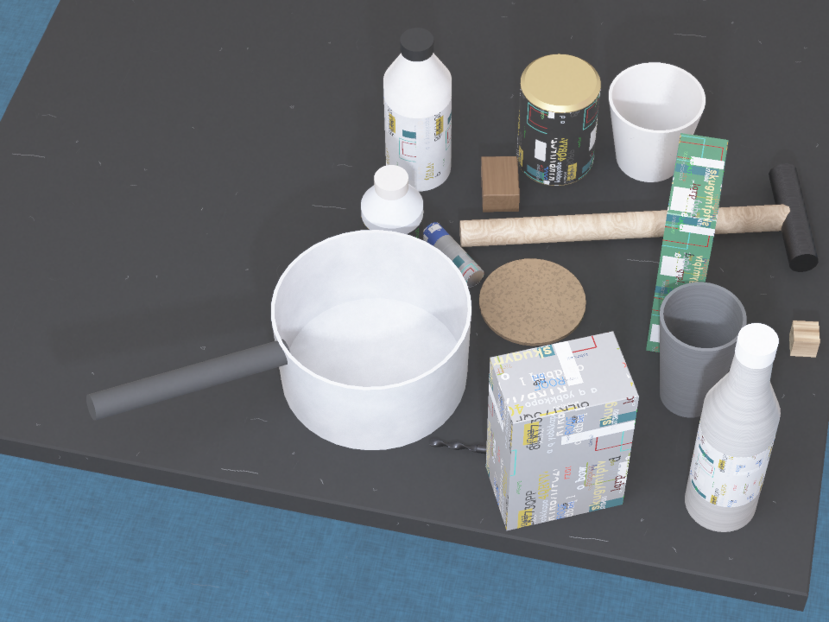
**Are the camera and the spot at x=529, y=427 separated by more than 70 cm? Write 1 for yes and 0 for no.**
1

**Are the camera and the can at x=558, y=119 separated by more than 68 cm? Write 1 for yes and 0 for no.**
1

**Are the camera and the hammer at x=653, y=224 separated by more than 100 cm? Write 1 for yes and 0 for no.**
1

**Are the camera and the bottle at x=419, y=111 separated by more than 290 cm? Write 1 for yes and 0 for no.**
0

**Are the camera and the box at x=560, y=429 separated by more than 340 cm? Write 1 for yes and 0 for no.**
0

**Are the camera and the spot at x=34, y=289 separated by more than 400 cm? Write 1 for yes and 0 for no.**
0

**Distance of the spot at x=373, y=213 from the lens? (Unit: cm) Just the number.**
164

